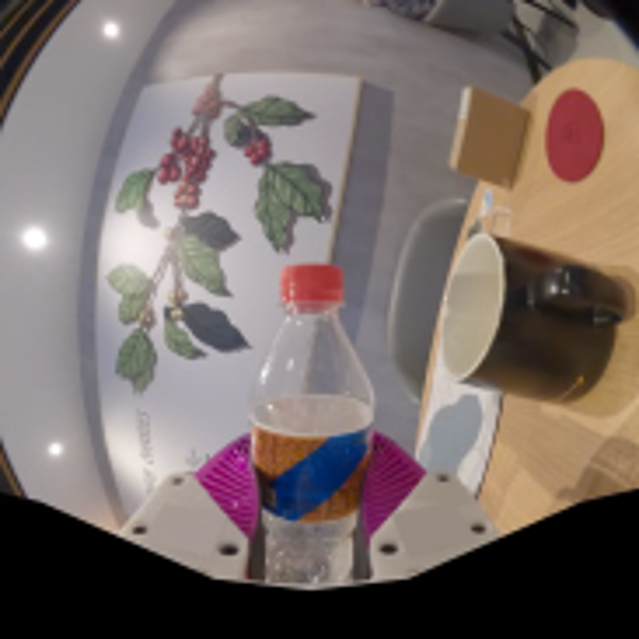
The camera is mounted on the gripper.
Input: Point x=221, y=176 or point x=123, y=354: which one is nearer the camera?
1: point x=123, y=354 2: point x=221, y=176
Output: 2
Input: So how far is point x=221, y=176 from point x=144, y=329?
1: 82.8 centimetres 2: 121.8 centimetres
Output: 1
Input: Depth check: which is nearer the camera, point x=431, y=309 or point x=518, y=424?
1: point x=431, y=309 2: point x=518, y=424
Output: 2
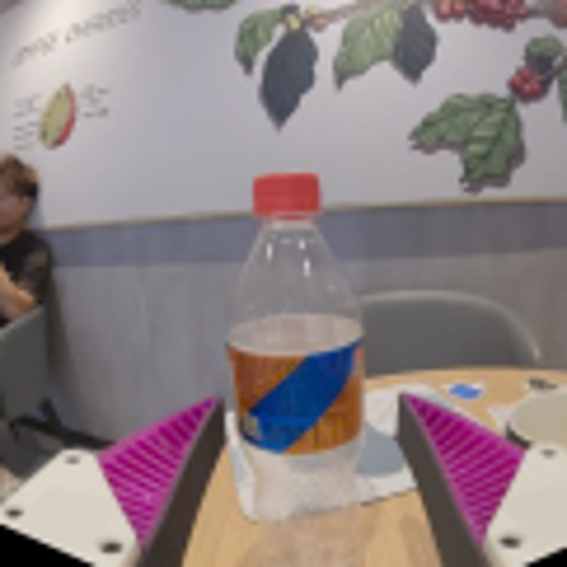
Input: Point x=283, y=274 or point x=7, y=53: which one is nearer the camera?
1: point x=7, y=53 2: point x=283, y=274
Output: 2
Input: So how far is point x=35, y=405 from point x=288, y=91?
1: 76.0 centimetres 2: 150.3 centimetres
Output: 2
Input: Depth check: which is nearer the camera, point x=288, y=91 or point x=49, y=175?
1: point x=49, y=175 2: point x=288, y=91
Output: 2
